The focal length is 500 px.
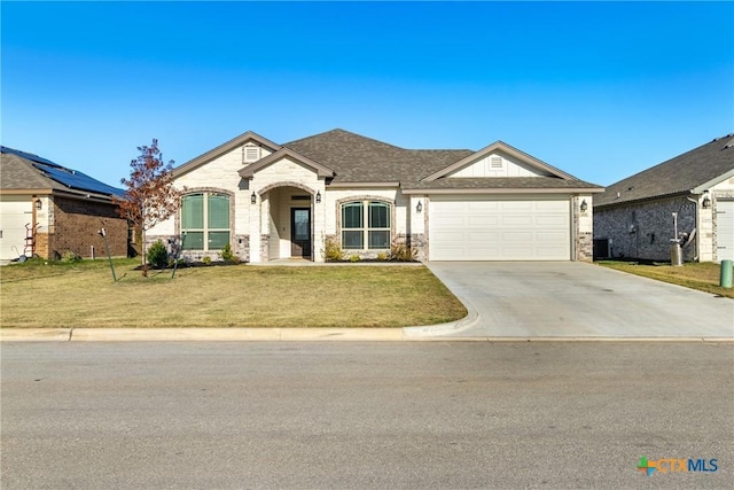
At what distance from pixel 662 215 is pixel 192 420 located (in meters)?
24.7

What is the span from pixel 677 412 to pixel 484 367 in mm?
2264

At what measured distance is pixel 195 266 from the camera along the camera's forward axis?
1995 cm

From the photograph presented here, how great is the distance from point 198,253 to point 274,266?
15.7 feet

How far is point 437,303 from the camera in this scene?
36.3 ft

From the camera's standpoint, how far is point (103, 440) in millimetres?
4219

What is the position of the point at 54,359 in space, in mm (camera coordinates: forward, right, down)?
(6977, -4383, 1608)

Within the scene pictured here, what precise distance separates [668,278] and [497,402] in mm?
13459

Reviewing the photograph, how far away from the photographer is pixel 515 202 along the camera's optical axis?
21094mm

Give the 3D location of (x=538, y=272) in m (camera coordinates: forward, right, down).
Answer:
(17.12, 5.90, 0.95)

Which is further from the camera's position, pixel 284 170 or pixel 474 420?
pixel 284 170

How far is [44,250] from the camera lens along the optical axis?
2302 centimetres

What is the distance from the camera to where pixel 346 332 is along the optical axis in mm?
8461

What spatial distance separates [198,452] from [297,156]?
18.0 m

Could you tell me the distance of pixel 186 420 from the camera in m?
4.64

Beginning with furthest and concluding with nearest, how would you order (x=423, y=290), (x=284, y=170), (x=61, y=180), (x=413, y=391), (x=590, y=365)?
(x=61, y=180)
(x=284, y=170)
(x=423, y=290)
(x=590, y=365)
(x=413, y=391)

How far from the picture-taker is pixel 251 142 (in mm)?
22000

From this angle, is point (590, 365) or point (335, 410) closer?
point (335, 410)

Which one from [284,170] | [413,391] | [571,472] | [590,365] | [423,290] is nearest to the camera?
[571,472]

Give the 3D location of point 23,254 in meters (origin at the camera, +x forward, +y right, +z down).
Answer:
(22.97, -15.86, 0.42)

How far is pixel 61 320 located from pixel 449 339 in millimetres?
7100

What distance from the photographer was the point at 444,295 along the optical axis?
12258mm

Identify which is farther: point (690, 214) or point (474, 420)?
point (690, 214)
